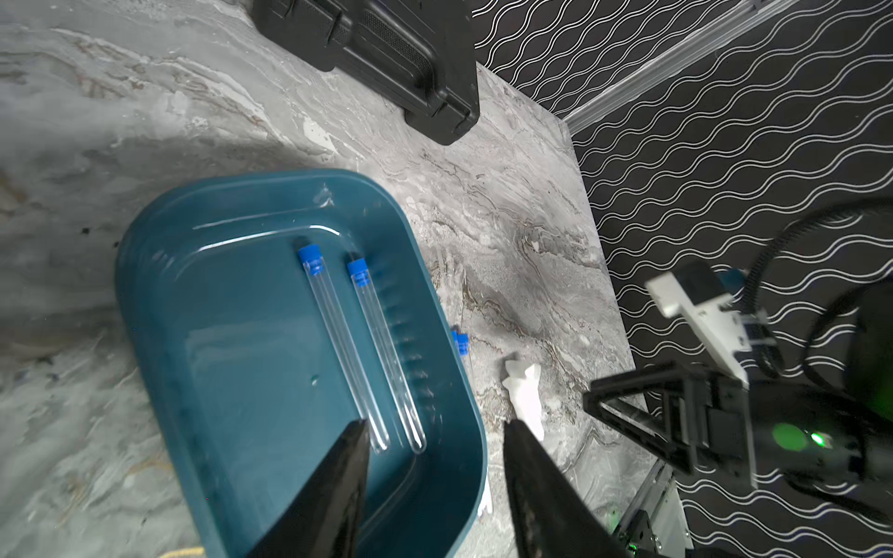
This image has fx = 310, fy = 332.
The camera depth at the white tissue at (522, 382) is 358 millimetres.
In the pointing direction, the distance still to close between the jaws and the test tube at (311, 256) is 153 millimetres.
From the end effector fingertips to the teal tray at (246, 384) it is 161 millimetres.
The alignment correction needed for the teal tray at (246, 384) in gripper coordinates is 122 millimetres left and 65 millimetres down.
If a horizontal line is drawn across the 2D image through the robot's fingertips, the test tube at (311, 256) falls above it.
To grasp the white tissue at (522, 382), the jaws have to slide right.
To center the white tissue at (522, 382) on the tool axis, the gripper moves 95 millimetres right and 186 millimetres down.
